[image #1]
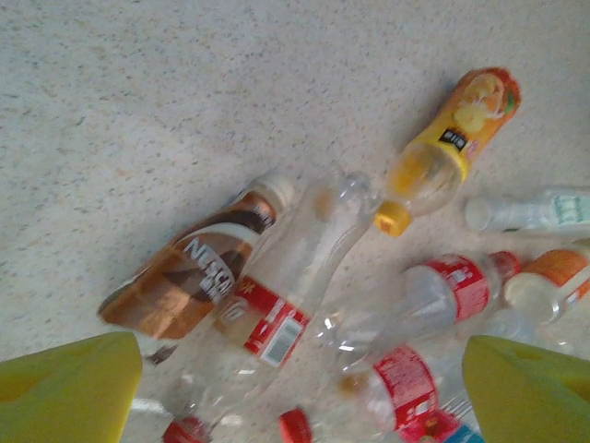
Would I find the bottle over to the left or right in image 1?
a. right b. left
a. right
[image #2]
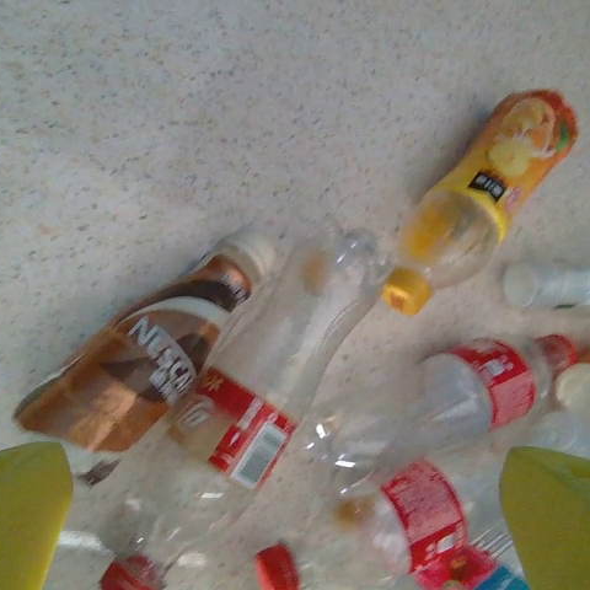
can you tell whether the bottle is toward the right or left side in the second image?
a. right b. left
a. right
